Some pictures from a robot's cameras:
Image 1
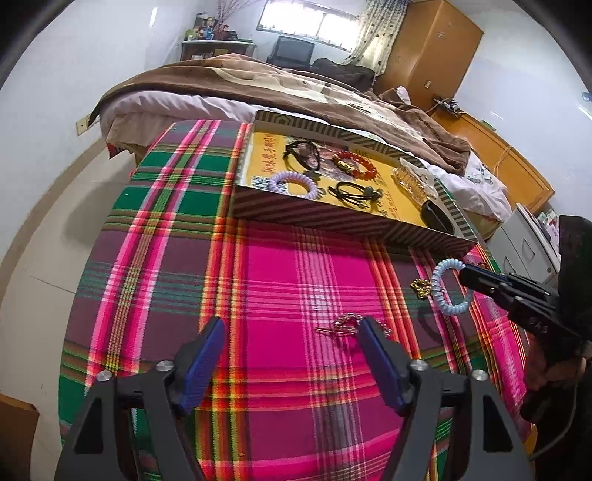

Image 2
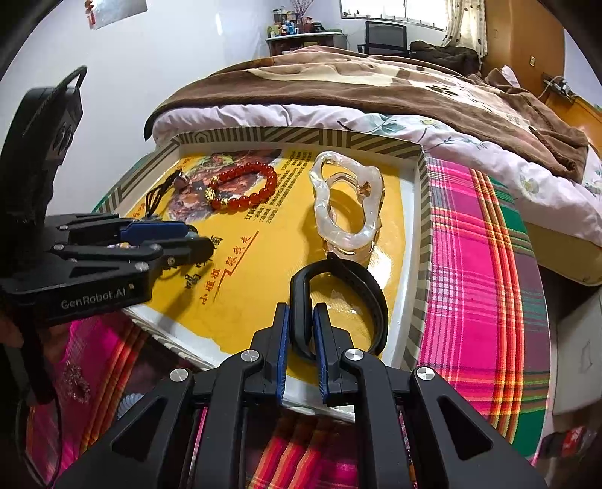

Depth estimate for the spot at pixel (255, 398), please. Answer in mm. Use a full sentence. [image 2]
The spot at pixel (255, 398) is at a depth of 65mm.
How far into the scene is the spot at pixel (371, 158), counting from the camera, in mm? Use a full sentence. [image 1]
Along the camera's viewing axis, the spot at pixel (371, 158) is 373mm out.
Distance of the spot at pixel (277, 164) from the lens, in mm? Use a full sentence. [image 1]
The estimated depth of the spot at pixel (277, 164) from the camera is 266mm.
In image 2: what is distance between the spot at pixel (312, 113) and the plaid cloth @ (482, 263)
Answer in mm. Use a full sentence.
The estimated distance from the plaid cloth @ (482, 263) to the spot at pixel (312, 113) is 467mm.
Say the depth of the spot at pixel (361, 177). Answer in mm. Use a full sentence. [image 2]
The spot at pixel (361, 177) has a depth from the camera of 154mm.
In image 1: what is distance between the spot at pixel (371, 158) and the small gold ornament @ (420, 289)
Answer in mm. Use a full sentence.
distance from the spot at pixel (371, 158) to the small gold ornament @ (420, 289) is roughly 275mm
